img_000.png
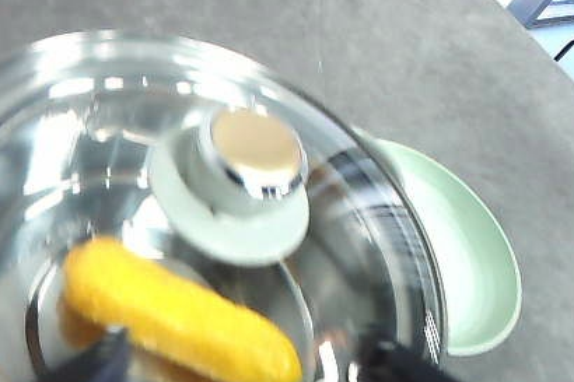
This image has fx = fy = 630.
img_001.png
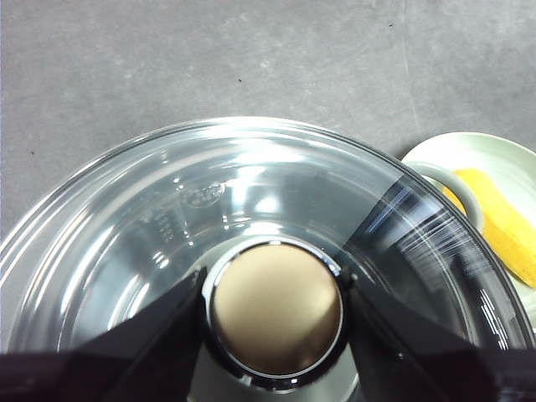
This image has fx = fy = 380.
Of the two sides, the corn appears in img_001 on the right.
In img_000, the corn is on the left.
